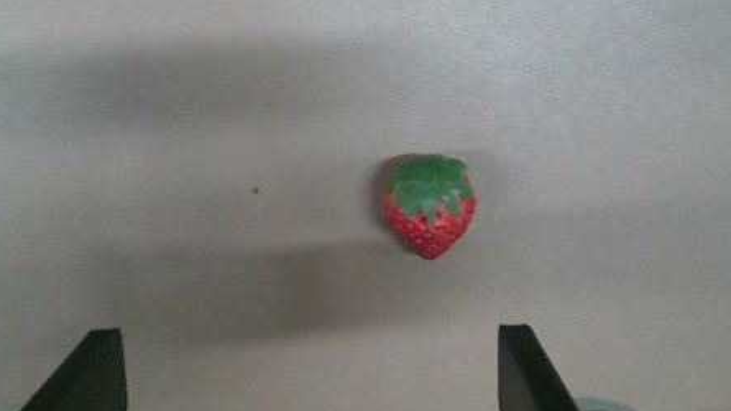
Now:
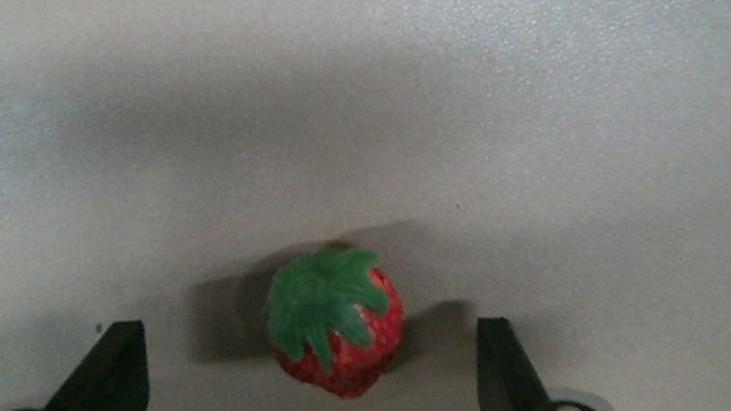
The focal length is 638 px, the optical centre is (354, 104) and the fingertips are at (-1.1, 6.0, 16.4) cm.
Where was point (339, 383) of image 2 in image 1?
[432, 242]
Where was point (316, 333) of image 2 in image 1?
[429, 203]
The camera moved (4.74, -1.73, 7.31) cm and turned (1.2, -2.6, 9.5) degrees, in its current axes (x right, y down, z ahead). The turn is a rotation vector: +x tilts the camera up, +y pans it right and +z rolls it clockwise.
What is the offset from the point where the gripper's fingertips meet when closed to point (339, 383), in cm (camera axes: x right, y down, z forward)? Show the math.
Same point in image 1: (432, 242)
Lens distortion: small
With the camera's turn undone = (432, 242) rotated by (-1.2, 2.6, -9.5) degrees = (485, 240)
Parallax in x = 485 - 339 = 146 px
Pixels from centre = 485 - 354 = 131 px
Depth = (focal length × move right - pixels from centre × move ahead) / parallax = (638 × 4.74 - 131 × 7.31) / 146 = (3024.12 - 957.61) / 146 = 2066.51 / 146 = 14.2 cm
Right of the camera = (x - centre x) × depth / focal length = (339 - 354) × 14.2 / 638 = -0.3 cm
Down from the camera = (y - centre y) × depth / focal length = (383 - 104) × 14.2 / 638 = 6.2 cm
From the fingertips = (right, down, depth) - fingertips = (-0.3, 6.2, 14.2) - (-1.1, 6.0, 16.4) = (0.8, 0.2, -2.2) cm
Between the fingers? yes
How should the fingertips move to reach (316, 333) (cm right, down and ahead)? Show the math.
Same point in image 1: (429, 203)
Lens distortion: small
With the camera's turn undone = (429, 203) rotated by (-1.2, 2.6, -9.5) degrees = (475, 201)
Parallax in x = 475 - 316 = 159 px
Pixels from centre = 475 - 354 = 121 px
Depth = (focal length × move right - pixels from centre × move ahead) / parallax = (638 × 4.74 - 121 × 7.31) / 159 = (3024.12 - 884.51) / 159 = 2139.61 / 159 = 13.5 cm
Right of the camera = (x - centre x) × depth / focal length = (316 - 354) × 13.5 / 638 = -0.8 cm
Down from the camera = (y - centre y) × depth / focal length = (333 - 104) × 13.5 / 638 = 4.8 cm
From the fingertips = (right, down, depth) - fingertips = (-0.8, 4.8, 13.5) - (-1.1, 6.0, 16.4) = (0.3, -1.2, -2.9) cm
Between the fingers? maybe
